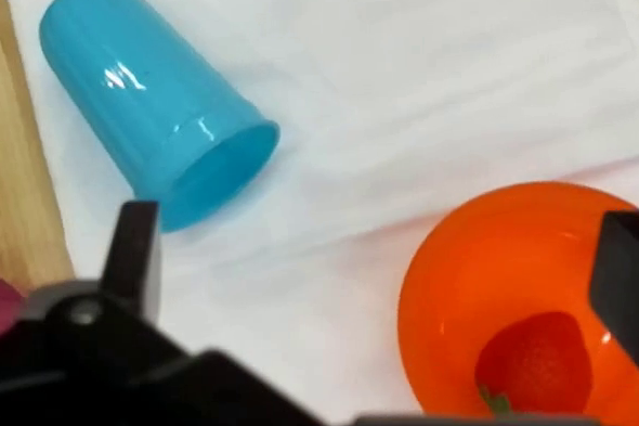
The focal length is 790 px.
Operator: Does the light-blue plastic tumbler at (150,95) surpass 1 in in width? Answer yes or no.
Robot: Yes.
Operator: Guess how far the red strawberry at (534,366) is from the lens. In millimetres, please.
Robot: 339 mm or so.
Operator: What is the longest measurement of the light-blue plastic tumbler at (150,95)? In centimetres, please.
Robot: Around 13.2 cm long.
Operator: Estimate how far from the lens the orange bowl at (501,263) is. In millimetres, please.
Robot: It's roughly 345 mm from the lens.
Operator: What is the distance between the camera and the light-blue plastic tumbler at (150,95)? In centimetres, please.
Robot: I'd say 35.7 cm.
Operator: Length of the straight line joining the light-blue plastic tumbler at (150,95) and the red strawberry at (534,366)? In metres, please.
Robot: roughly 0.204 m
